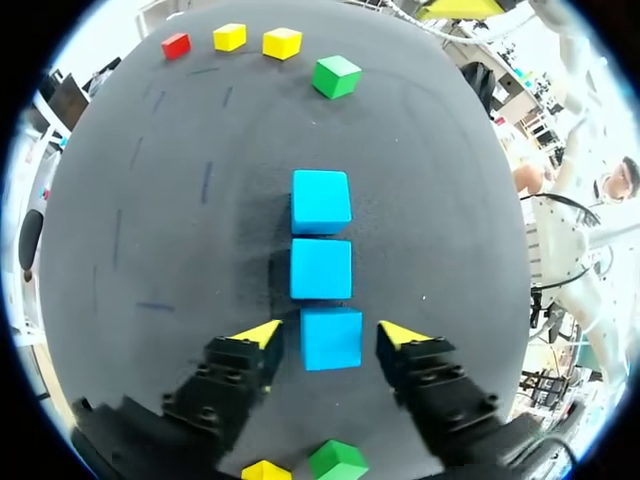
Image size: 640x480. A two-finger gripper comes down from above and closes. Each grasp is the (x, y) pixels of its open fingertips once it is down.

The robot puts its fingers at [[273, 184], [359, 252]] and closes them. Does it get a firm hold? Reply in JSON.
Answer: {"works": false, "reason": "blocked"}

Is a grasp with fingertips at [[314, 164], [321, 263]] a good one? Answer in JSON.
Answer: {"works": false, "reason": "blocked"}

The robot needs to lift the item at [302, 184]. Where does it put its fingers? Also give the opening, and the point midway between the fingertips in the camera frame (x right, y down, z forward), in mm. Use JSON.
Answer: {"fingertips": [[272, 212], [355, 209]], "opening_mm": 53, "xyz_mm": [-9, -21, 131]}

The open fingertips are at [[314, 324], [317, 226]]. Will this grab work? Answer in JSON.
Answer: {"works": false, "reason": "blocked"}

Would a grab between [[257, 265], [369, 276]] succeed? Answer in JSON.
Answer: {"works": true}

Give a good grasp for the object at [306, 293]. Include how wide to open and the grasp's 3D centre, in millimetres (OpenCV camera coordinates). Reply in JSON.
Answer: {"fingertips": [[271, 270], [357, 271]], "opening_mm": 53, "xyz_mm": [-8, 16, 125]}

